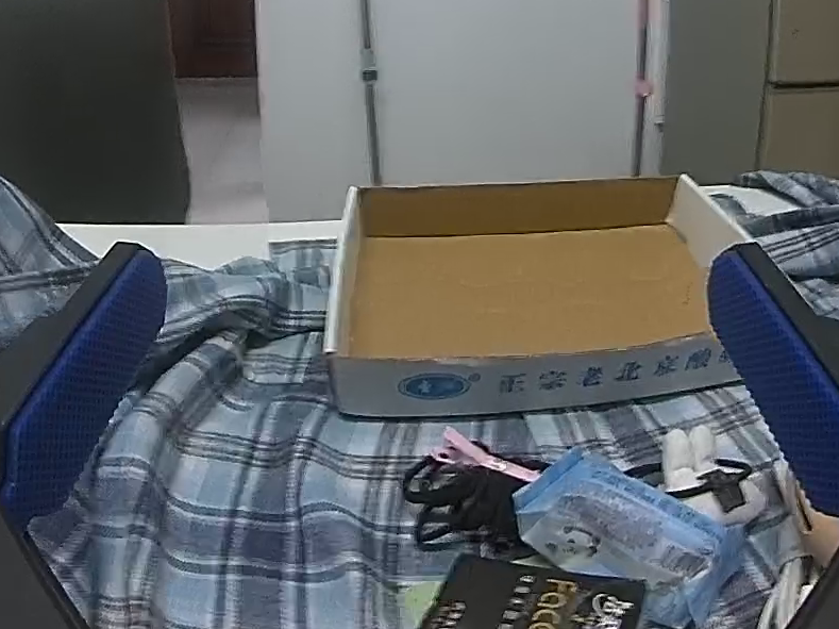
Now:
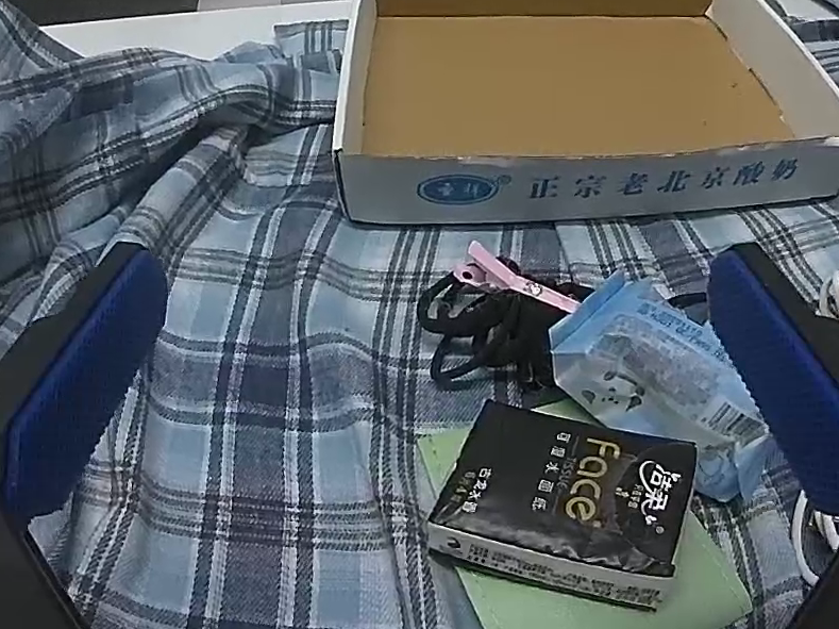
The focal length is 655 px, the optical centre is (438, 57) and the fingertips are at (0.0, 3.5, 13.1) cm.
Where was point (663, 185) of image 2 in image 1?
[619, 375]
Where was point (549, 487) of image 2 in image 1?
[513, 616]
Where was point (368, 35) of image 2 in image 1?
[355, 254]
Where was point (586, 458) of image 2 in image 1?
[546, 594]
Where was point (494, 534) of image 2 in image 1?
out of view
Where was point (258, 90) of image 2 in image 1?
[257, 300]
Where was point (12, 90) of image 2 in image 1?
[38, 281]
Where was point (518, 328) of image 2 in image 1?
[487, 495]
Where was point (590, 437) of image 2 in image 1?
[550, 578]
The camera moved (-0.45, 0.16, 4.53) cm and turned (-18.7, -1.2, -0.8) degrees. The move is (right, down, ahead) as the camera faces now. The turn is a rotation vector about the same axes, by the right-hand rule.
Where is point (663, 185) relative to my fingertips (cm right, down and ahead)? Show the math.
Match in image 1: (619, 375)
Lens distortion: too large to triangulate
Depth by eye ≈ 26.0 cm
Right of the camera ≈ 9.4 cm
Down from the camera ≈ 5.4 cm
Offset = (right, down, depth) - fingertips = (9.4, 5.4, 26.0) - (0.0, 3.5, 13.1) = (9.4, 1.9, 12.9) cm
If I closed now, would that point be between the fingertips? no
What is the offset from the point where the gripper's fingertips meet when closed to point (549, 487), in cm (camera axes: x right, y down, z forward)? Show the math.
Match in image 1: (513, 616)
Lens distortion: too large to triangulate
Depth by eye ≈ 14.0 cm
Right of the camera ≈ 2.8 cm
Down from the camera ≈ 11.1 cm
Offset = (right, down, depth) - fingertips = (2.8, 11.1, 14.0) - (0.0, 3.5, 13.1) = (2.8, 7.6, 0.9) cm
If I closed now, would that point be between the fingertips? no
